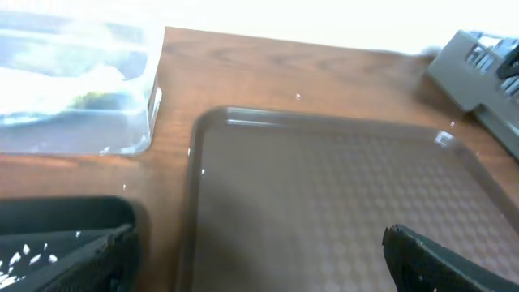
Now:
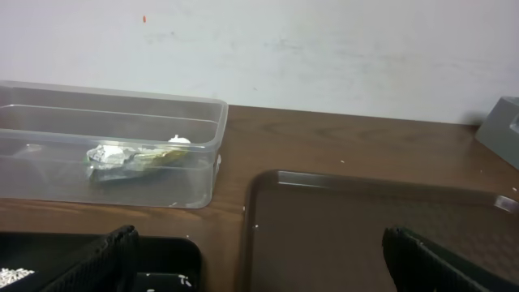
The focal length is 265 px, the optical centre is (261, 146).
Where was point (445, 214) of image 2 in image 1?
[390, 150]
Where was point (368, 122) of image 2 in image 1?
[327, 51]
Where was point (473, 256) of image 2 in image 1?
[408, 189]
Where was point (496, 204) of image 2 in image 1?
[437, 139]
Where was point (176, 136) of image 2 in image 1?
[102, 64]
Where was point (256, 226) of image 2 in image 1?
[203, 171]
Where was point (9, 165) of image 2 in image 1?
out of view
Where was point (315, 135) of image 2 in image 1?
[270, 65]
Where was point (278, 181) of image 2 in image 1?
[227, 119]
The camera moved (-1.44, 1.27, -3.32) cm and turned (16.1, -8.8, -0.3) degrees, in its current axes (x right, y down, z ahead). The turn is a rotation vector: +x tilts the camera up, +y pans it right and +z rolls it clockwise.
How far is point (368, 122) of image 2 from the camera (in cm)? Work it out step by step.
Same point in image 1: (327, 51)
Lens distortion: small
With the camera's turn undone = (327, 51) rotated by (-16.1, 8.8, 0.3) degrees = (367, 127)
Parallax in y = 127 - 122 = 5 px, too small to triangulate
Depth by eye ≈ 61.7 cm
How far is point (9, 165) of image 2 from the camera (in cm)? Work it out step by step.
Same point in image 1: out of view, so can't triangulate
Depth by eye ≈ 27.9 cm
